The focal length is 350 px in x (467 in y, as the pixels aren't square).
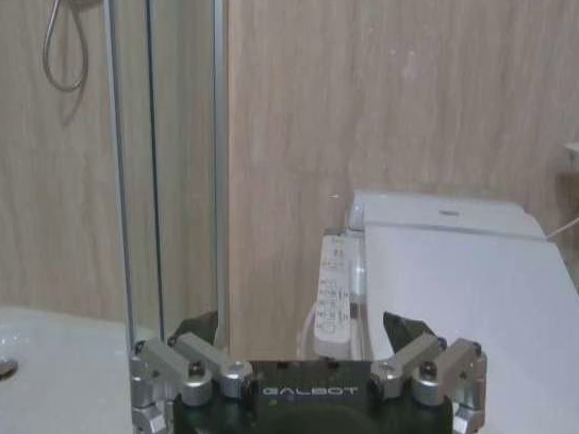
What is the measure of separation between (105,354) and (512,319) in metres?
1.11

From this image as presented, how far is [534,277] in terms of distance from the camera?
2.107 ft

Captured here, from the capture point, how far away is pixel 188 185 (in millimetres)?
1025

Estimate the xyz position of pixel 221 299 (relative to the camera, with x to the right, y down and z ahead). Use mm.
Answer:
(-220, 201, 1135)

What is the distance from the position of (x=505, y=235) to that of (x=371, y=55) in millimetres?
484

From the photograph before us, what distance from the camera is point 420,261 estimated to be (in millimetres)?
678

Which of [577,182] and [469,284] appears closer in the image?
[469,284]

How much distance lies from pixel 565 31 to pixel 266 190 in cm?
85.3

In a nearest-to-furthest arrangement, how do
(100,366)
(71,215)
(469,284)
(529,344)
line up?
(529,344)
(469,284)
(100,366)
(71,215)

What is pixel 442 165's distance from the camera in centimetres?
99.4

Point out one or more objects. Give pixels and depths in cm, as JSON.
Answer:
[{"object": "lid", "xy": [477, 303], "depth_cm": 61.0}]

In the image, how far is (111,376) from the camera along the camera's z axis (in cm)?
103.9

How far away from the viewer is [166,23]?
94.4 cm

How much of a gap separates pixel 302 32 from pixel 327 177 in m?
0.32

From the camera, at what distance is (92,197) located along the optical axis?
1.15 metres

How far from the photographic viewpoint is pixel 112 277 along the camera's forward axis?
1.18 metres

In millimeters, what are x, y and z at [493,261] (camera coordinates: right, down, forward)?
(393, 64, 670)

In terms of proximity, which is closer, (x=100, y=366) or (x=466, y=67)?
(x=466, y=67)
